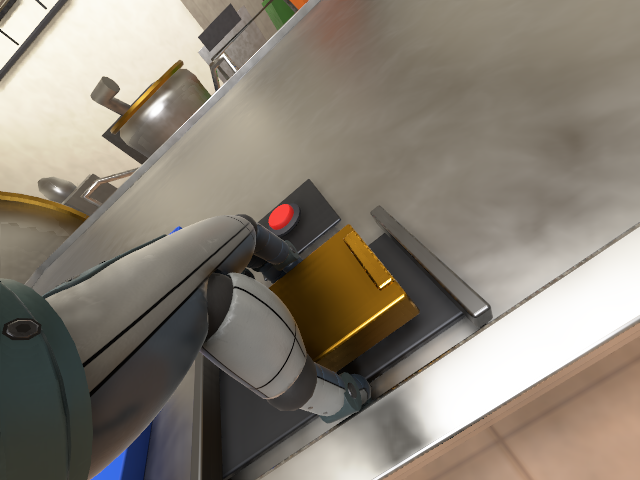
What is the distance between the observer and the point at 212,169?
0.584 metres

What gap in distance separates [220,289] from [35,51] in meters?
10.310

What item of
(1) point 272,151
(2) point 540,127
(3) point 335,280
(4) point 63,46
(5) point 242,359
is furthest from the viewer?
(4) point 63,46

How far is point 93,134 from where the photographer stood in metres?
7.293

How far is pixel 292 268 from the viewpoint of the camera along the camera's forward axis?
0.549 feet

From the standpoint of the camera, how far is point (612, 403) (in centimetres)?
62.4

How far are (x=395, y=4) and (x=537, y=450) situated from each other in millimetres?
1138

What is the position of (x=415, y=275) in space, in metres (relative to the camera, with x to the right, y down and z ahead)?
(0.062, 0.023, 0.158)

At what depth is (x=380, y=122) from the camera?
0.291 meters

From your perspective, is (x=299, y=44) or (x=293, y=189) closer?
(x=293, y=189)

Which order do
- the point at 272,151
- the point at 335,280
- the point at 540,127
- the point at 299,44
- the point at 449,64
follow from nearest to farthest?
the point at 335,280 → the point at 540,127 → the point at 449,64 → the point at 272,151 → the point at 299,44

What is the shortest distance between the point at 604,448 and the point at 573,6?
0.941 meters

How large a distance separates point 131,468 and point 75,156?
10.685 meters

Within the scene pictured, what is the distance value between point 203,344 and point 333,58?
2.056 feet

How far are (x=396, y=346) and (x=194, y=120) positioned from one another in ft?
4.596

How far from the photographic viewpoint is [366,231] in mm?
211

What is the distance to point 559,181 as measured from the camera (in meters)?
0.148

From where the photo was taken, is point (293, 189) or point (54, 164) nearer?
point (293, 189)

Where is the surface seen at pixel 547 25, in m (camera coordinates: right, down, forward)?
(0.211, -0.199, 0.225)

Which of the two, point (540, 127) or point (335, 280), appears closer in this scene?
point (335, 280)

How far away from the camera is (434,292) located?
14.5 cm

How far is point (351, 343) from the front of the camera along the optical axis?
0.123 meters

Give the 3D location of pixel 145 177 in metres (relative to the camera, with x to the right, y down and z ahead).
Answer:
(-0.819, -0.293, 1.139)
